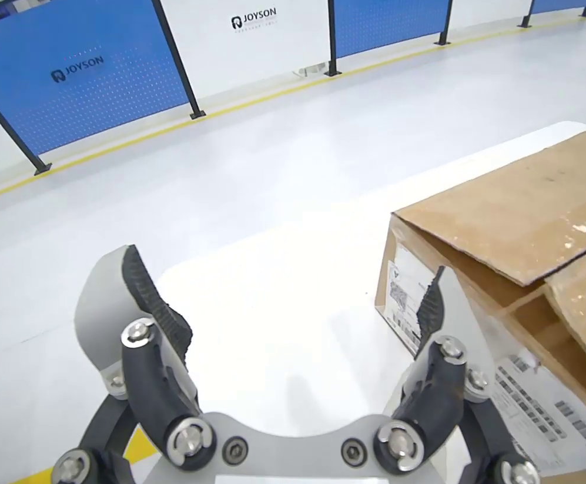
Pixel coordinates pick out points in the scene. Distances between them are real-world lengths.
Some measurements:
How far is point (20, 49) located from point (261, 174)?

1.94 metres

Estimate the distance between the camera and point (20, 49).

1.83 metres

Report the depth value at point (261, 174).

1.83 metres

